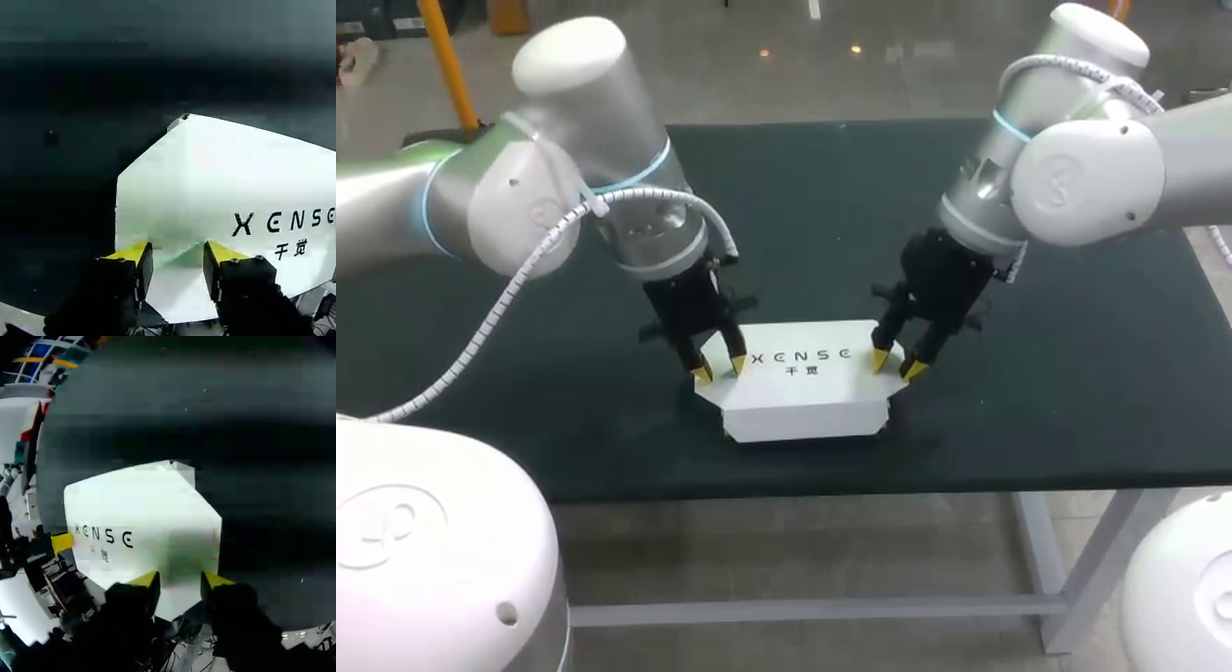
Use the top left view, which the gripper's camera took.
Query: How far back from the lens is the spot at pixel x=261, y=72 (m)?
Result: 0.158
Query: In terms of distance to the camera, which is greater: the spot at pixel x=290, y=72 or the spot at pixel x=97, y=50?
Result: spot at pixel x=290, y=72
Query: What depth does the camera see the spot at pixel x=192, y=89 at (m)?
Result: 0.146
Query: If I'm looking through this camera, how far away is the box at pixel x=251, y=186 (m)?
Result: 0.116
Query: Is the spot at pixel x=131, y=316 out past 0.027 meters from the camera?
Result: Yes
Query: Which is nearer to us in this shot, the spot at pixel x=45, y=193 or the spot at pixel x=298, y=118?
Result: spot at pixel x=45, y=193
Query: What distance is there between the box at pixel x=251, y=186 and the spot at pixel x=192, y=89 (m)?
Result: 0.087
